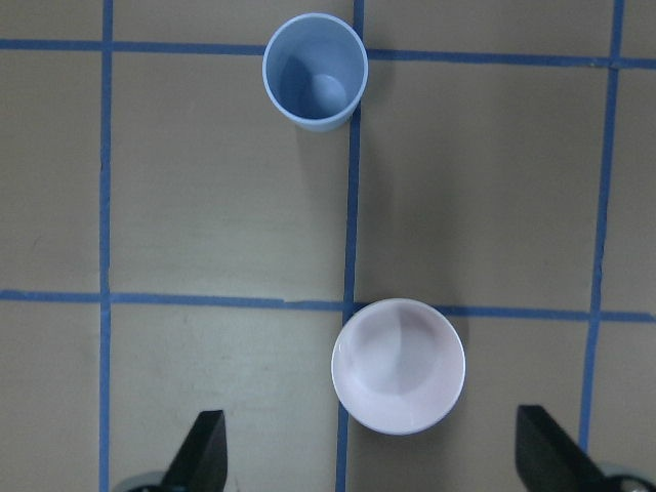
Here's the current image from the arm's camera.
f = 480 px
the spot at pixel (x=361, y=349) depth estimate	47.7 centimetres
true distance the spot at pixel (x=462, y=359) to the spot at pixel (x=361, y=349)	10.0 centimetres
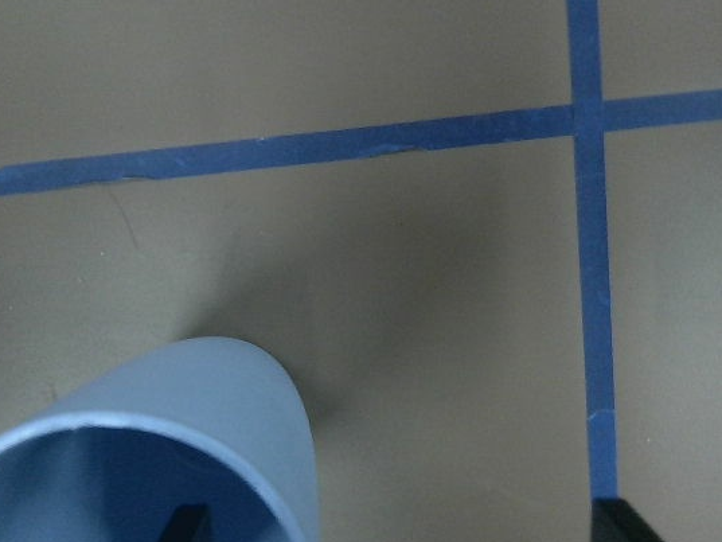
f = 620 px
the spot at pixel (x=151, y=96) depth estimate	20.2 centimetres
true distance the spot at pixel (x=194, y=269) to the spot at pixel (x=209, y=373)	6.1 centimetres
